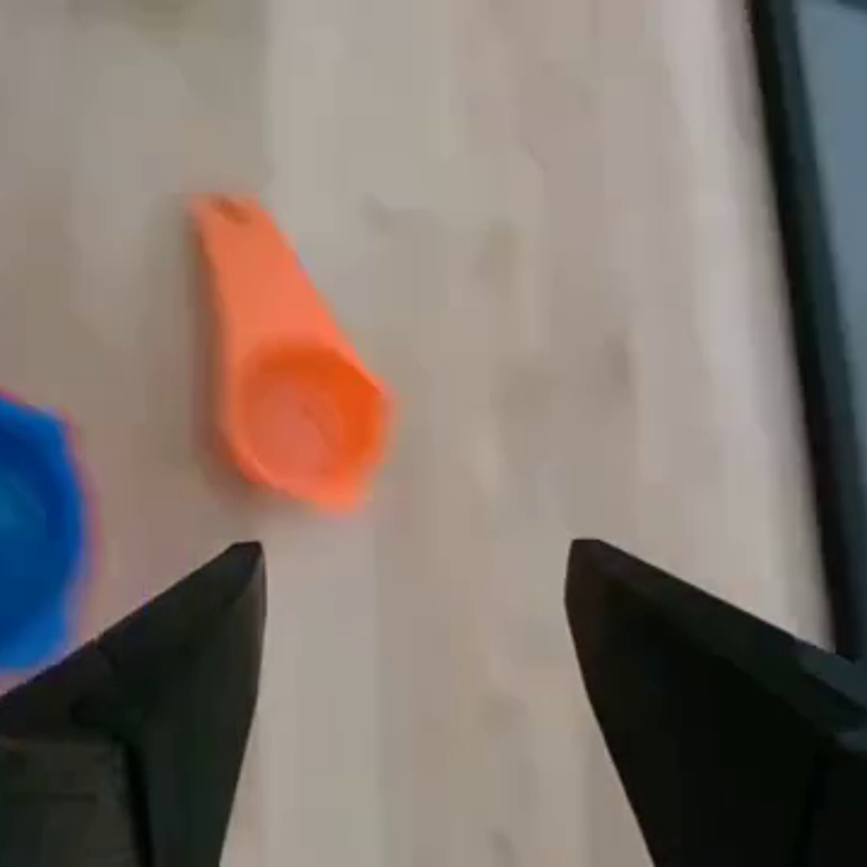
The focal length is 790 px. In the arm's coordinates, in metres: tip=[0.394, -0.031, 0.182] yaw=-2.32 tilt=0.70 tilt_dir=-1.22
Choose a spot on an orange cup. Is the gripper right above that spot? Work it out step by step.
Orange cup: at (304, 413)
Where the gripper would land: (180, 611)
Error right in the picture ≈ 0.042 m
Error up in the picture ≈ 0.075 m
Picture right, in the arm's axes = (cos(yaw), sin(yaw)) = (cos(-2.32), sin(-2.32)) = (-0.681, -0.732)
Picture up, in the arm's axes = (-sin(yaw), cos(yaw)) = (0.732, -0.681)
Move = error right × picture right + error up × picture up = 0.042 × (-0.681, -0.732) + 0.075 × (0.732, -0.681) = (0.026, -0.082) m
New position = tip + move = (0.394, -0.031) + (0.026, -0.082) = (0.420, -0.113) m
Length of the move = √(0.026² + (-0.082)²) = 0.086 m
Lined up (within 0.02 m)? 0.086 ≥ 0.02, so no
